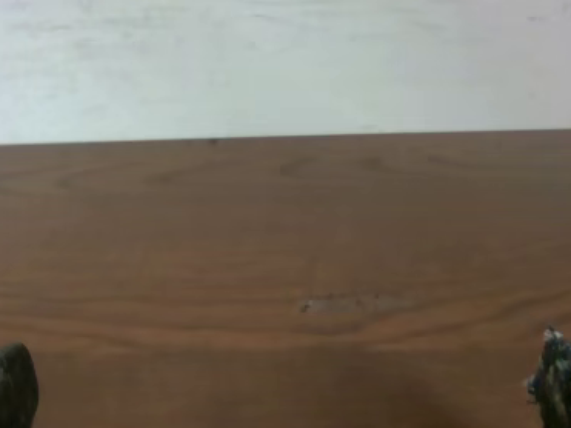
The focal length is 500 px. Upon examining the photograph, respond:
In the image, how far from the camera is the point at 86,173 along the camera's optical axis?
0.552m

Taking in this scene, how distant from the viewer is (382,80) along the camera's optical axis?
23.05 inches

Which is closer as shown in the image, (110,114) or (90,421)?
(90,421)

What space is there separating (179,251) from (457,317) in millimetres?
226

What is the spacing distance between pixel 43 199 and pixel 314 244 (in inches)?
11.33

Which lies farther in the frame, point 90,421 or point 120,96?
point 120,96

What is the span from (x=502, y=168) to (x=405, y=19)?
0.194 metres

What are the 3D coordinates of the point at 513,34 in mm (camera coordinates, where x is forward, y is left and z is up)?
(560, -254, 200)

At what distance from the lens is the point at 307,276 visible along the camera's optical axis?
15.41 inches

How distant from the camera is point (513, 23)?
55.3cm

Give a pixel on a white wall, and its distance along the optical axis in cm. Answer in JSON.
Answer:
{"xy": [282, 36], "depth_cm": 56.1}

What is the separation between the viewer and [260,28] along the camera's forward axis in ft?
1.827

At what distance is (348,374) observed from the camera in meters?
0.308

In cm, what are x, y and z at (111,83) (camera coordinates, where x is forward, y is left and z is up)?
(58.8, 20.6, 15.4)

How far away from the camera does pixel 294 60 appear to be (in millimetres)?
574

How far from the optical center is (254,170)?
21.57 inches

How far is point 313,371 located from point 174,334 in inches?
3.91

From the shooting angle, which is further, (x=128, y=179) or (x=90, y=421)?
(x=128, y=179)
